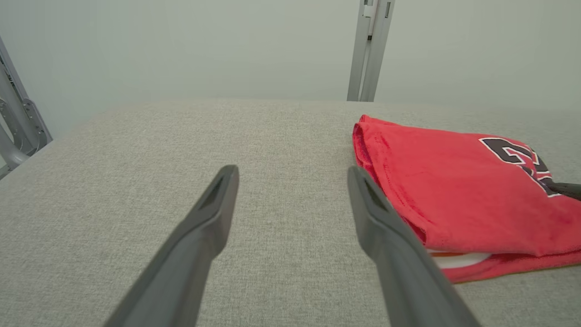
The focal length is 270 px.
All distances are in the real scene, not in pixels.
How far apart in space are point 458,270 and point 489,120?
1.047ft

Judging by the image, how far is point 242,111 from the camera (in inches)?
17.05

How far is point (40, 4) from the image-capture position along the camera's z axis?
0.650m

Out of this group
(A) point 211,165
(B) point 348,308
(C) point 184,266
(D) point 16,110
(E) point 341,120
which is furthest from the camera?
(D) point 16,110

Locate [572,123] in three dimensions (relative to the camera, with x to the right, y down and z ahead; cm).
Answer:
(45.4, -6.3, 42.6)

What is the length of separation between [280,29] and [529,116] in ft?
1.812

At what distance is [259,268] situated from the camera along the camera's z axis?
0.210 m

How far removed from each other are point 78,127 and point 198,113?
7.34 inches

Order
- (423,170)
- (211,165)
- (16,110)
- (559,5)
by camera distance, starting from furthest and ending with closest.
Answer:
1. (16,110)
2. (559,5)
3. (211,165)
4. (423,170)

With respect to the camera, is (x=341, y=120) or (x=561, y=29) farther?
(x=561, y=29)

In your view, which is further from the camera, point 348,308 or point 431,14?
point 431,14

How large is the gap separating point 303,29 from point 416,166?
0.558 m

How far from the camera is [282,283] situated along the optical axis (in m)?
0.201

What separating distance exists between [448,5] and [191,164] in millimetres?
704

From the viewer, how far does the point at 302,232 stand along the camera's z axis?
0.769ft

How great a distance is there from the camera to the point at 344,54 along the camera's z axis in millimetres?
720

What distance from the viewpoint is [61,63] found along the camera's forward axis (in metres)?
0.740

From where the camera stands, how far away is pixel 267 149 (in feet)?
1.085

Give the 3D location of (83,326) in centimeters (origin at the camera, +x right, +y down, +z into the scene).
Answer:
(-13.9, 11.0, 17.6)

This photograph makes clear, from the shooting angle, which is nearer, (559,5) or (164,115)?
(164,115)

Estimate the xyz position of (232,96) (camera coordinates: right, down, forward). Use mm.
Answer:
(-170, -197, 791)

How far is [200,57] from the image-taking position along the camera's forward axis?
73.1cm

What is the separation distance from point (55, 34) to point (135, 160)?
685 millimetres
